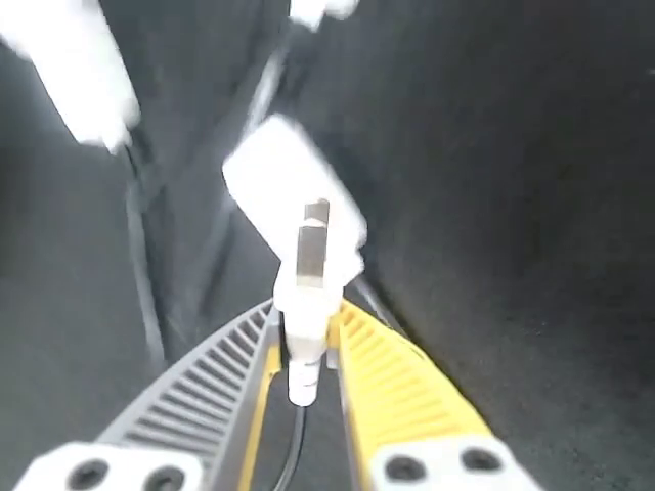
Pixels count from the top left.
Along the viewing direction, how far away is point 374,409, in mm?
Around 90 millimetres
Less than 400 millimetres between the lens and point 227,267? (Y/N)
Y
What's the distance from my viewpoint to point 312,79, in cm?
Around 17.4 centimetres
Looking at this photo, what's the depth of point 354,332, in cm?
Around 11.7 centimetres
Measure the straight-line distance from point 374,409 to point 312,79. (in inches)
Around 5.0 inches
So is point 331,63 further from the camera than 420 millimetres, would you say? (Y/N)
N
